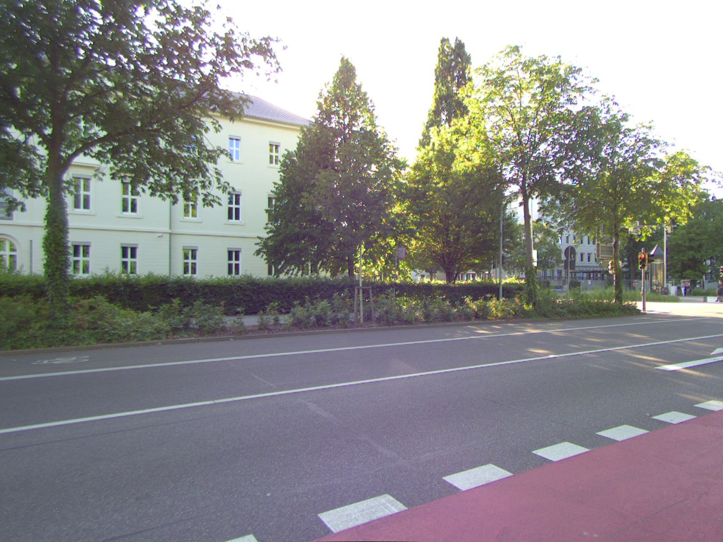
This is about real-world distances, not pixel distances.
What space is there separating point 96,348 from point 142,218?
888 inches

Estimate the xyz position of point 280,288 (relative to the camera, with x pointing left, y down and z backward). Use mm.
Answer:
(3512, 735, -19319)

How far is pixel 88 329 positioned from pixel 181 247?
21.9 meters

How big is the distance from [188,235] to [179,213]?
1.57 metres

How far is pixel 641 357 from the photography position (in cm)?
810

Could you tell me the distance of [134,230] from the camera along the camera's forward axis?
29672 mm

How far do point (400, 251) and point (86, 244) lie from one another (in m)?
20.4

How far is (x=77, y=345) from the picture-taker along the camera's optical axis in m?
10.2

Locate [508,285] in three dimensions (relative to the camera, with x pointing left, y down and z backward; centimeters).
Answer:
(-874, 84, -2636)

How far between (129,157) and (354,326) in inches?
307

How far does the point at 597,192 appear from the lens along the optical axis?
22.0m

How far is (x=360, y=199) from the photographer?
48.1 ft

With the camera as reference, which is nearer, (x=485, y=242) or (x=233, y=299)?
(x=233, y=299)

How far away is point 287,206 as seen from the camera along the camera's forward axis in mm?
23202

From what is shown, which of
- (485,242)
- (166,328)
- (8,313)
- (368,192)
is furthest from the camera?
(485,242)

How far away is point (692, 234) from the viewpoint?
53.0 metres

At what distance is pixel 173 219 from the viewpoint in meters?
31.2

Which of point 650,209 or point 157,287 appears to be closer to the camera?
point 157,287

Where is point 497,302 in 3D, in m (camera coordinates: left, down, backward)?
(-5.91, 1.32, -19.25)

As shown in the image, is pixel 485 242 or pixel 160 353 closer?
pixel 160 353

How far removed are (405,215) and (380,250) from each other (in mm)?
2378

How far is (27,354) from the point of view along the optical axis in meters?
9.01

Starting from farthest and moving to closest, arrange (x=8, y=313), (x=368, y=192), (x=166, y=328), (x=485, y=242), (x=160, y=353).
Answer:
(x=485, y=242), (x=368, y=192), (x=166, y=328), (x=8, y=313), (x=160, y=353)
